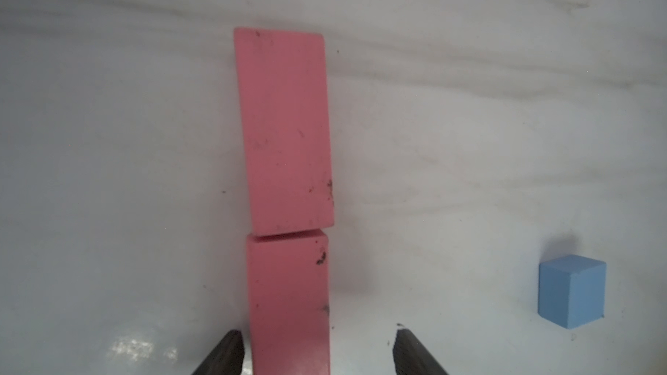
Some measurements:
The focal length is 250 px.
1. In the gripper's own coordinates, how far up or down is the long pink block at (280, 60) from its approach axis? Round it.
up 9 centimeters
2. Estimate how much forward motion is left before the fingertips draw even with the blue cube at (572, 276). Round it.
3 centimeters
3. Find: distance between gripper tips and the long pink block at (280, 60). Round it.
9 centimeters
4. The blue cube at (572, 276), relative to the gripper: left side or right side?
right
